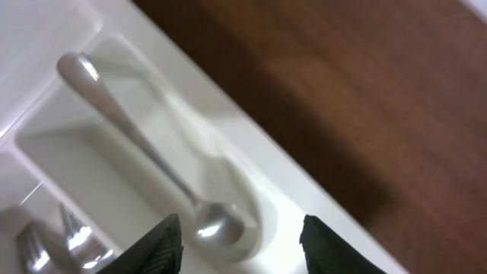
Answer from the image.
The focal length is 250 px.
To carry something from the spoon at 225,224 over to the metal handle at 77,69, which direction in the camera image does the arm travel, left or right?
left
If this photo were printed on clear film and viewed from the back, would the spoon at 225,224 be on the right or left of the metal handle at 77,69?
left
